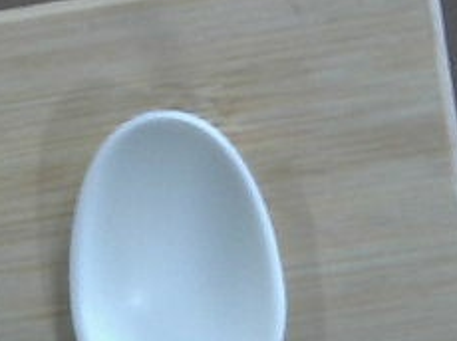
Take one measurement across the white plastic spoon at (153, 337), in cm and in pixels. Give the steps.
Actual size ≈ 3.2 cm
Endpoints: (78, 337), (283, 337)
Size in pixels = 283 - 78 = 205 px
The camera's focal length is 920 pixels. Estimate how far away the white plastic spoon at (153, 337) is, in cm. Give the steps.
Depth = focal length × actual size / size in pixels = 920 × 3.2 / 205 = 14.4 cm
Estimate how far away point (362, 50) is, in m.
0.151
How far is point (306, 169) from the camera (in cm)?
15.2
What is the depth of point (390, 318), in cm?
15.3
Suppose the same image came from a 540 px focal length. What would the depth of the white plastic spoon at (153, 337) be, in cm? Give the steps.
Depth = focal length × actual size / size in pixels = 540 × 3.2 / 205 = 8.4 cm
